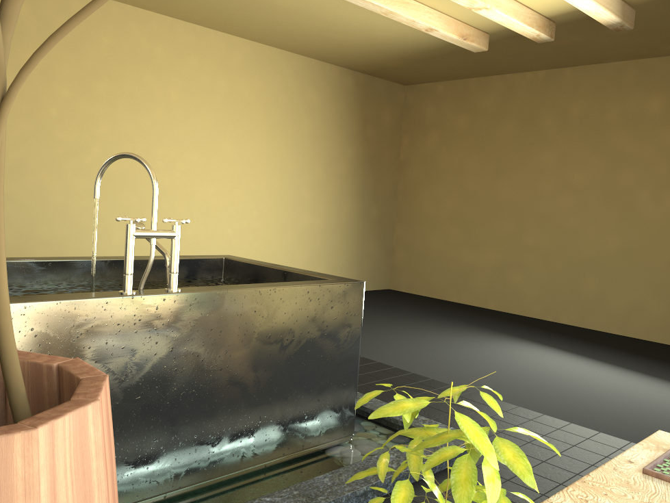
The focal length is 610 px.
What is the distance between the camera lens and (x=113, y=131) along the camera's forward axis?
525 cm

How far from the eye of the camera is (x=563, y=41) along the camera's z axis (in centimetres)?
537

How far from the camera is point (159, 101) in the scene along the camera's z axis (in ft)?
18.1

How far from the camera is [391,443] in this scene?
2.78 metres

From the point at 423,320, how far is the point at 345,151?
7.77 ft

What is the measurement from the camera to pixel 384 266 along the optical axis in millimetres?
7936

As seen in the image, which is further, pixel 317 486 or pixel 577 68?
pixel 577 68

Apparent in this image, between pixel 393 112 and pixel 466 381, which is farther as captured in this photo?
pixel 393 112

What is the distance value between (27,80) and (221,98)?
70.1 inches

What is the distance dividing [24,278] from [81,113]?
9.31ft

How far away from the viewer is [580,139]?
6.19m

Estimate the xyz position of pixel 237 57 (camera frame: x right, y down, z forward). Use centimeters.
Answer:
(-97, -194, 604)

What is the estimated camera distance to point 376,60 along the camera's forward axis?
6.58m

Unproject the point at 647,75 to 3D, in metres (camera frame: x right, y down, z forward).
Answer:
(2.96, -1.67, 5.72)

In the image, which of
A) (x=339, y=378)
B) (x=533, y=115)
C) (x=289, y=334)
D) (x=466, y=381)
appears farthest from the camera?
(x=533, y=115)

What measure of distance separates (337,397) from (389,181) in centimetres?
544

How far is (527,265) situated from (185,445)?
5220 millimetres

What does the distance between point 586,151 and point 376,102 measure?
2586 millimetres

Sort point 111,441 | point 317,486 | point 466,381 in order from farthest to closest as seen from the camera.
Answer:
point 466,381 → point 317,486 → point 111,441

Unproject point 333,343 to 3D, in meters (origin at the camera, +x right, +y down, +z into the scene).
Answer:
(-0.01, 0.40, 2.60)

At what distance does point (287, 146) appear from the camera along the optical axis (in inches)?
260

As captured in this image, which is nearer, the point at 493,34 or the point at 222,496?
the point at 222,496

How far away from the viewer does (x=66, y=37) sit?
16.1 feet
